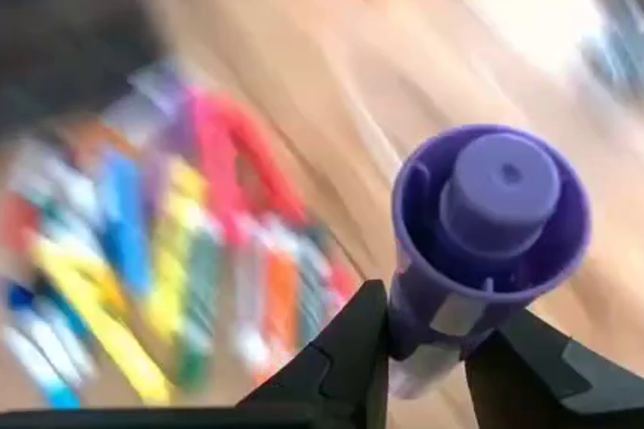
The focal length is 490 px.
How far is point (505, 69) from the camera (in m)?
0.420
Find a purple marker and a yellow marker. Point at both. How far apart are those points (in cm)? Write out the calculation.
Purple marker: at (490, 202), depth ~ 5.3 cm
Yellow marker: at (72, 271), depth ~ 31.5 cm
Difference across the image ~ 22.0 cm
Depth difference = 31.5 - 5.3 = 26.2 cm
Distance = sqrt(difference across the image**2 + depth difference**2) = sqrt(22.0**2 + 26.2**2) = 34.2 cm
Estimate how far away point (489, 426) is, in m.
0.086
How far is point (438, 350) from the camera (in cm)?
7.8
